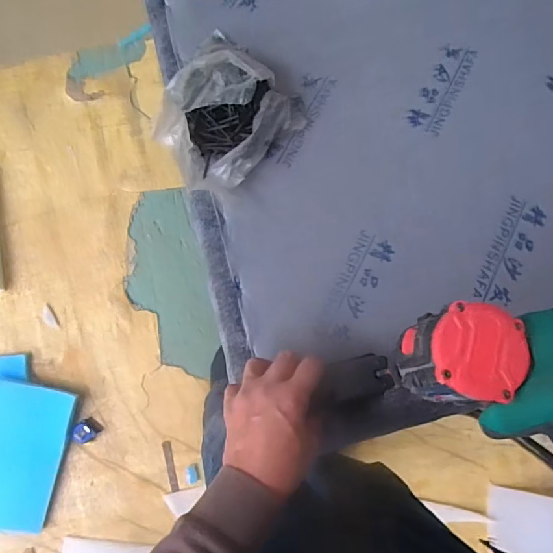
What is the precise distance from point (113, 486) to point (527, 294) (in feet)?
3.774

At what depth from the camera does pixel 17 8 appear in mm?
1382

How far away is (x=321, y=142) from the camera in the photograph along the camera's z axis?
1.964 feet

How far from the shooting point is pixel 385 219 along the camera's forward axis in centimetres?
57.9

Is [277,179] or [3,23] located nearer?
[277,179]

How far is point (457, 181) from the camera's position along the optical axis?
0.595 m

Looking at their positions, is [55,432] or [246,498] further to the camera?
[55,432]

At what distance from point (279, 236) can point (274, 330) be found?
0.382 feet

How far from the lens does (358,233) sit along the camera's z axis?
57.1 centimetres

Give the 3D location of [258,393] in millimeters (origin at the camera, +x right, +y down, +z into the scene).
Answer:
(-17, 111, 436)

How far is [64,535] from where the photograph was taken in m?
1.231

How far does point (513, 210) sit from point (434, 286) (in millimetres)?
149

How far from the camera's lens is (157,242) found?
4.171ft

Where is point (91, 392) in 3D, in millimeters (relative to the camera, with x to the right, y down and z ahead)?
(-503, 315, 1245)

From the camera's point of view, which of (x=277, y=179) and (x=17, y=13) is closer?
(x=277, y=179)

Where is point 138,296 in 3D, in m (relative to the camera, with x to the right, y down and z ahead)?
(-0.378, 0.054, 1.258)

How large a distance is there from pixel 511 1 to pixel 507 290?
42.8 centimetres

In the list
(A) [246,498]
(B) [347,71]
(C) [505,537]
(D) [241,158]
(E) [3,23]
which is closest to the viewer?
(A) [246,498]

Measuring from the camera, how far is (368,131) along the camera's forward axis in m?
0.606

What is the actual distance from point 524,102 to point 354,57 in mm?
241

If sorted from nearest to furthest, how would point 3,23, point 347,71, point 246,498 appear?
point 246,498 < point 347,71 < point 3,23

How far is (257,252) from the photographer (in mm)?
562

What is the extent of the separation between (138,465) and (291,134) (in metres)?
1.027
